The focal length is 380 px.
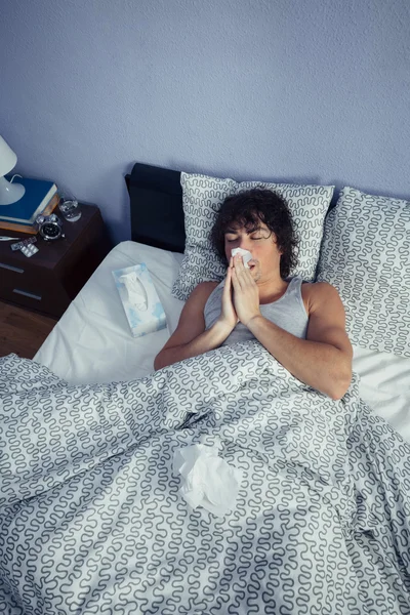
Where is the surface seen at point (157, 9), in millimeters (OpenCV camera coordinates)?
(-157, -984, 1256)

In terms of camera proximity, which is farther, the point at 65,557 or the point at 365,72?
the point at 365,72

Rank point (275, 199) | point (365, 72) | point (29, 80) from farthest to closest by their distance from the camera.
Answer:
point (29, 80)
point (275, 199)
point (365, 72)

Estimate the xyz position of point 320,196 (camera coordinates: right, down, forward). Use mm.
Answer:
(421, -406, 1388)

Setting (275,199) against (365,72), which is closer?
(365,72)

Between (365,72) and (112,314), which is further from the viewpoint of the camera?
(112,314)

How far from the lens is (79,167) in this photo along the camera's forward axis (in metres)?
1.91

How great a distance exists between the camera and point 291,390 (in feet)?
3.90

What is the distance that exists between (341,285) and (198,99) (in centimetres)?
87

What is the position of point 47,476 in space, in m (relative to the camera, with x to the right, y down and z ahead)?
(-0.44, 0.47, 1.05)

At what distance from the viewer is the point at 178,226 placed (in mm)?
1753

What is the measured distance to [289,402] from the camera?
3.68ft

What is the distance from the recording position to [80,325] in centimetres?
164

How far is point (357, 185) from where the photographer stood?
141cm

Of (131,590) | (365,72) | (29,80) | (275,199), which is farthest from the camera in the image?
(29,80)

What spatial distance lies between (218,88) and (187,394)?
3.50 ft

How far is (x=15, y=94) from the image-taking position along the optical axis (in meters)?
1.72

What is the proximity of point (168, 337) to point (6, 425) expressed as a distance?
67 cm

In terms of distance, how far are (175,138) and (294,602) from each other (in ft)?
5.13

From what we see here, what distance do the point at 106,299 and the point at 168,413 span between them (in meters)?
0.77

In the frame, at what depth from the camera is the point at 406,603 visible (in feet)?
2.90

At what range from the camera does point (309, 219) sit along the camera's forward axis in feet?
4.63

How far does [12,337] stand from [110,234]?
2.71ft
